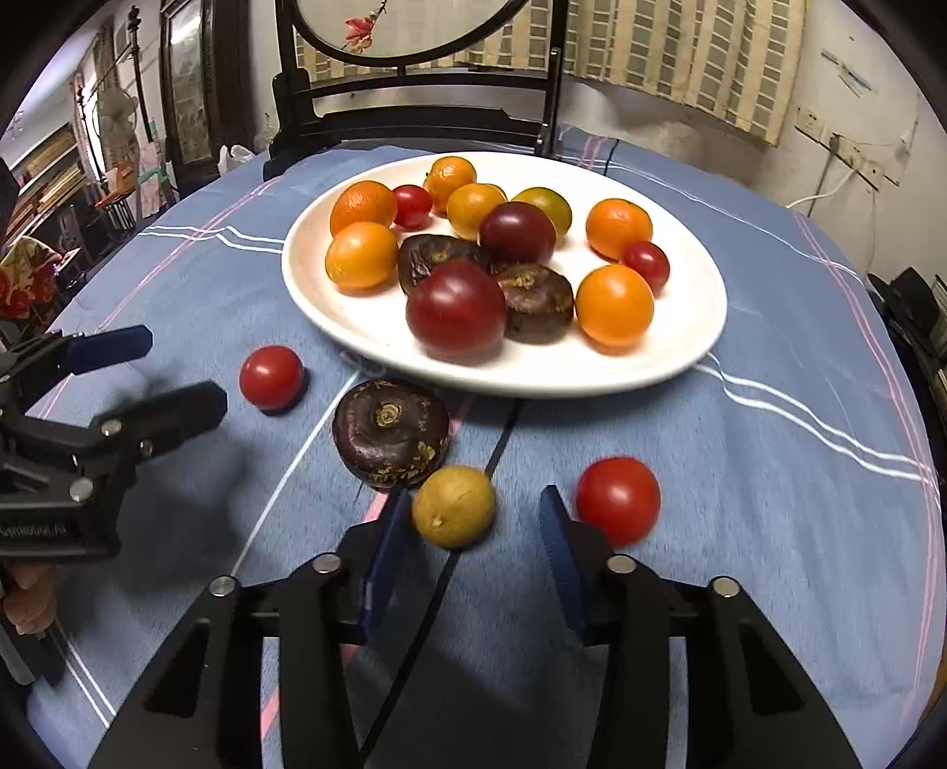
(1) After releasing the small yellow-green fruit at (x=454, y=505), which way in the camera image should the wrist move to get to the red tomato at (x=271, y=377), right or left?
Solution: left
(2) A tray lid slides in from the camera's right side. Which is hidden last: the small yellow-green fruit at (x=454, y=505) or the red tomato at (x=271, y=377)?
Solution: the red tomato
